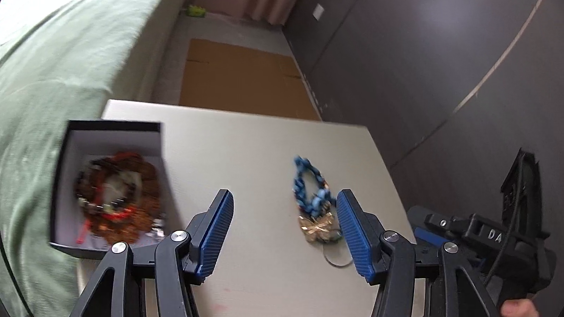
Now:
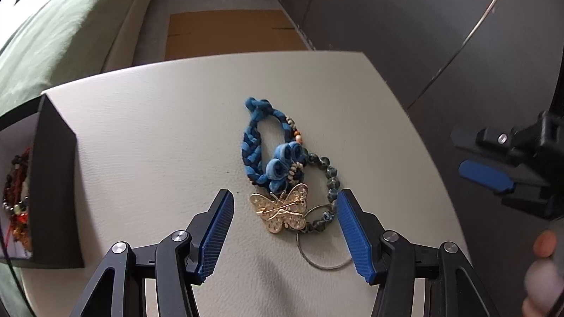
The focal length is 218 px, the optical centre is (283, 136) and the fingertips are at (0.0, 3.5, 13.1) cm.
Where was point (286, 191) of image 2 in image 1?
[320, 217]
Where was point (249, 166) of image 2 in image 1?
[300, 200]
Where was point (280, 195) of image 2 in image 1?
[317, 219]
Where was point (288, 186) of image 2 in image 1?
[321, 214]
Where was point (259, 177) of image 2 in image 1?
[307, 207]
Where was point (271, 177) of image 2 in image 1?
[315, 208]
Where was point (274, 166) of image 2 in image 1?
[318, 202]
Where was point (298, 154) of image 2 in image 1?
[328, 196]
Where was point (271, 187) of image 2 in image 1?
[313, 214]
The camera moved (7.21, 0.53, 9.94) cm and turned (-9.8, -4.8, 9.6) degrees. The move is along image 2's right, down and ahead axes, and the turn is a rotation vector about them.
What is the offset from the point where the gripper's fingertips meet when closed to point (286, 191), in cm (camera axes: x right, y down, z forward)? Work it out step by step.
Match in image 1: (320, 217)
Lens distortion: small
Without the rotation = (320, 217) rotated by (9.8, 4.8, -9.6) degrees = (347, 170)
Parallax in x = 347 − 286 = 61 px
Pixels from centre = 347 − 283 = 64 px
Depth = (focal length × move right − pixels from centre × move ahead) / parallax = (218 × 7.21 − 64 × 9.94) / 61 = (1571.78 − 636.16) / 61 = 935.62 / 61 = 15.3 cm
Right of the camera = (x − centre x) × depth / focal length = (286 − 283) × 15.3 / 218 = 0.2 cm
Down from the camera = (y − centre y) × depth / focal length = (191 − 136) × 15.3 / 218 = 3.9 cm
From the fingertips = (right, down, depth) − fingertips = (0.2, 3.9, 15.3) − (0.0, 3.5, 13.1) = (0.2, 0.4, 2.2) cm
Between the fingers? no
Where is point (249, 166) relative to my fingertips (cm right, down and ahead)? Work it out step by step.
Match in image 1: (300, 200)
Lens distortion: small
Without the rotation = (300, 200) rotated by (9.8, 4.8, -9.6) degrees = (325, 157)
Parallax in x = 325 − 249 = 76 px
Pixels from centre = 325 − 283 = 42 px
Depth = (focal length × move right − pixels from centre × move ahead) / parallax = (218 × 7.21 − 42 × 9.94) / 76 = (1571.78 − 417.48) / 76 = 1154.3 / 76 = 15.2 cm
Right of the camera = (x − centre x) × depth / focal length = (249 − 283) × 15.2 / 218 = -2.4 cm
Down from the camera = (y − centre y) × depth / focal length = (166 − 136) × 15.2 / 218 = 2.1 cm
From the fingertips = (right, down, depth) − fingertips = (-2.4, 2.1, 15.2) − (0.0, 3.5, 13.1) = (-2.4, -1.4, 2.1) cm
Between the fingers? no
